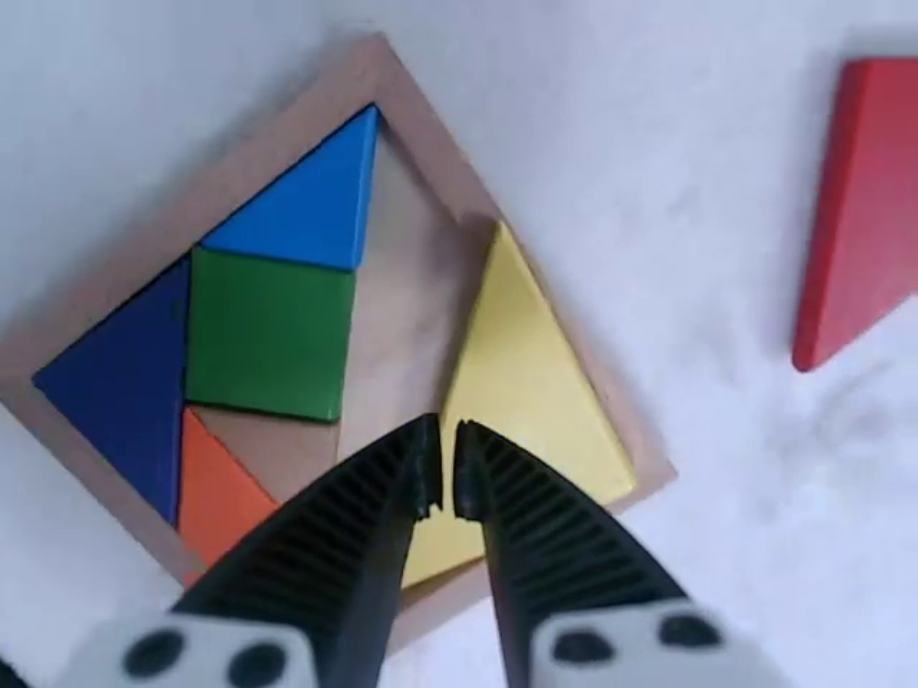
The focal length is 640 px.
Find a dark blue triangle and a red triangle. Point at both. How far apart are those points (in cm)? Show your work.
Dark blue triangle: pixel (122, 389), depth: about 14.7 cm
Red triangle: pixel (861, 201), depth: about 14.0 cm
Offset in the image plane: about 16.8 cm
Depth offset = 14.7 - 14.0 = 0.7 cm
Total distance = sqrt(offset in the image plane^2 + depth offset^2) = sqrt(16.8^2 + 0.7^2) = 16.8 cm
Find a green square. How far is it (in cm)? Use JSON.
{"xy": [270, 334], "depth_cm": 14.4}
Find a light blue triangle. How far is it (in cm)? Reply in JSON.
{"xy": [303, 201], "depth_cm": 13.6}
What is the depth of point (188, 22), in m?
0.13
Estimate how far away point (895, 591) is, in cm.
17.7
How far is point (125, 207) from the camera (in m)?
0.14
